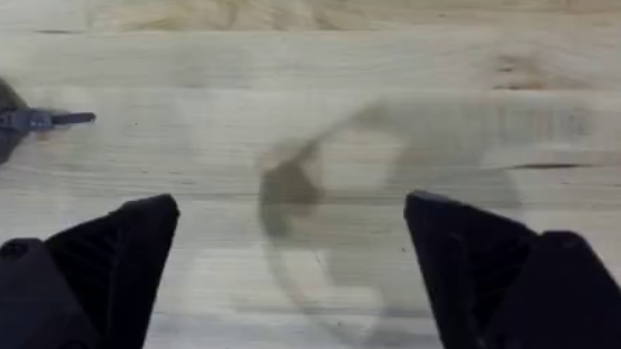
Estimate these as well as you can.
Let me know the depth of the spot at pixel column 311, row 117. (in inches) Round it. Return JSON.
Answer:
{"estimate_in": 16}
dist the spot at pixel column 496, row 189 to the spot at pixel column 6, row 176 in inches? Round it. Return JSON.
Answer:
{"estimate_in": 16}
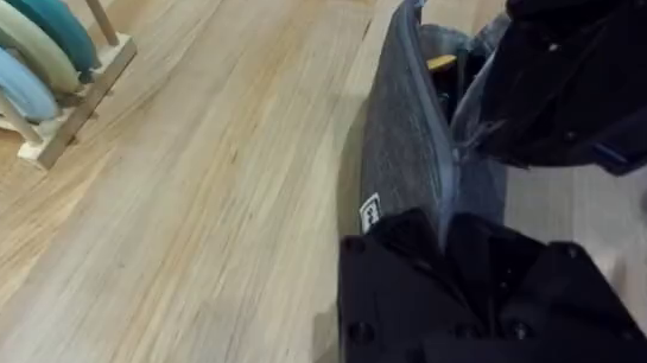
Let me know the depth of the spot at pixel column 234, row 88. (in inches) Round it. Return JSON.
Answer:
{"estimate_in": 14}
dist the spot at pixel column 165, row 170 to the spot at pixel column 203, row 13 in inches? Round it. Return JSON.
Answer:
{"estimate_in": 7}
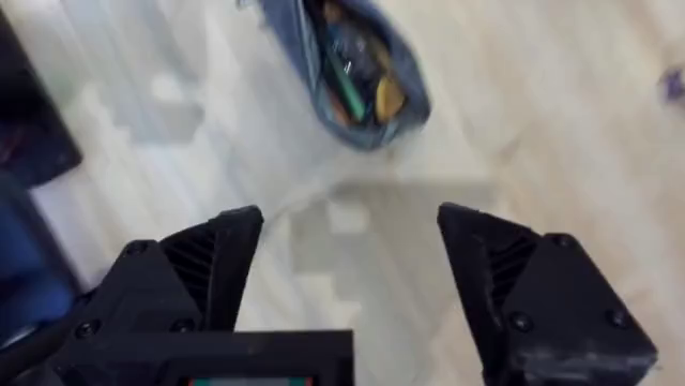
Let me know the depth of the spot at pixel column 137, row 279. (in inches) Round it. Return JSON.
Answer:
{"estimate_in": 5}
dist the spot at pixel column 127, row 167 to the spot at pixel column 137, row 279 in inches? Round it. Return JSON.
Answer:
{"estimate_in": 13}
